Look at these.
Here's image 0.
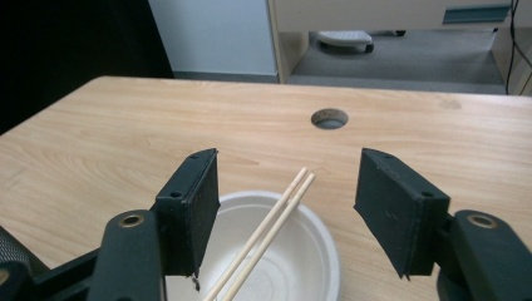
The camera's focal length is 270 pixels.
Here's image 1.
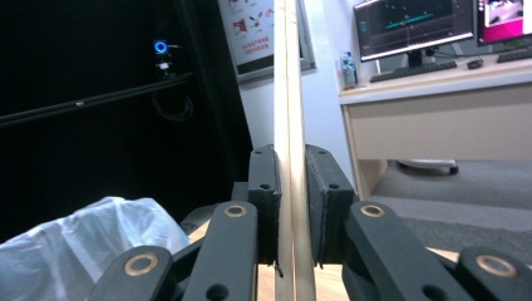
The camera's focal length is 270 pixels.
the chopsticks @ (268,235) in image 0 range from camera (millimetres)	193
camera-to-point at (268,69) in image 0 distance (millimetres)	1654
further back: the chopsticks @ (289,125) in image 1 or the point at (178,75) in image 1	point at (178,75) in image 1
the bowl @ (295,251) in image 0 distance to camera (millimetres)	220
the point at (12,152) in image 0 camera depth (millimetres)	431
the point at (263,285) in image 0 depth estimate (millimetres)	219
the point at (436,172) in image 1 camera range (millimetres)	1865
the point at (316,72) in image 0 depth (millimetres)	1722
